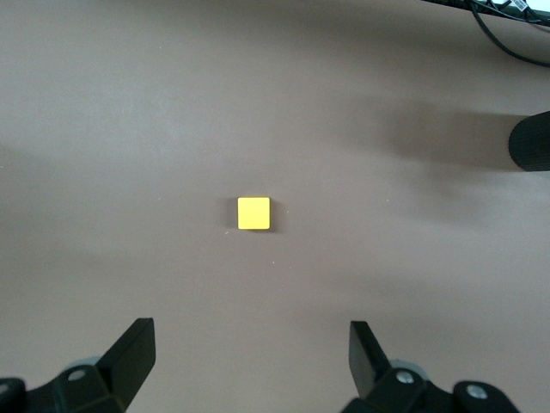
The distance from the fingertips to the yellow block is 0.364 metres.
